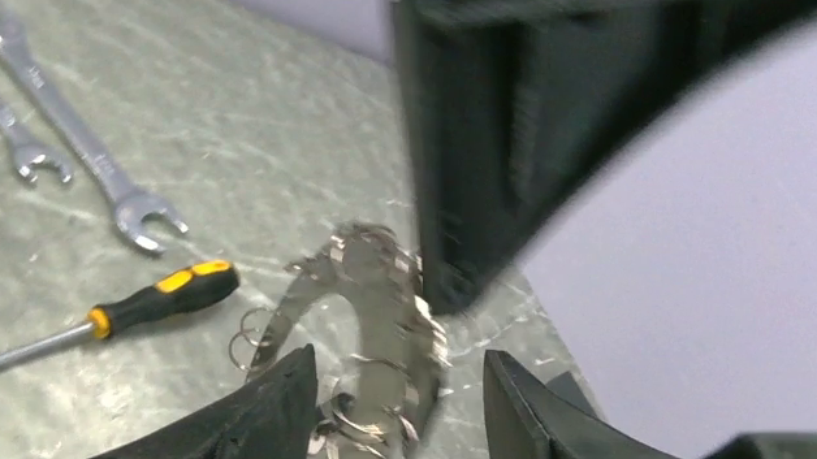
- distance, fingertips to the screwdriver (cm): 25.8
